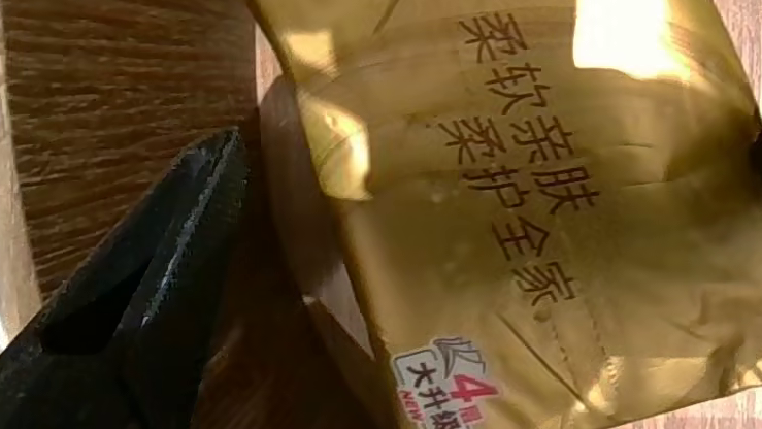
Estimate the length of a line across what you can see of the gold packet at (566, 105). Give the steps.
Actual span ≈ 8.4 cm
Edge pixels: (320, 185), (734, 52)
Span in pixels = √((734 - 320)² + (185 - 52)²) = 435 px
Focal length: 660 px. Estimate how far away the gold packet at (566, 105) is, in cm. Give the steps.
Distance = focal length · actual span / span in pixels = 660 · 8.4 / 435 = 12.7 cm
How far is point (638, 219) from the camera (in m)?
0.128
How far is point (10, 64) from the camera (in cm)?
10.7
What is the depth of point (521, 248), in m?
0.130
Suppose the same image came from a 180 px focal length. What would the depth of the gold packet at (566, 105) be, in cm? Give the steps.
Distance = focal length · actual span / span in pixels = 180 · 8.4 / 435 = 3.5 cm
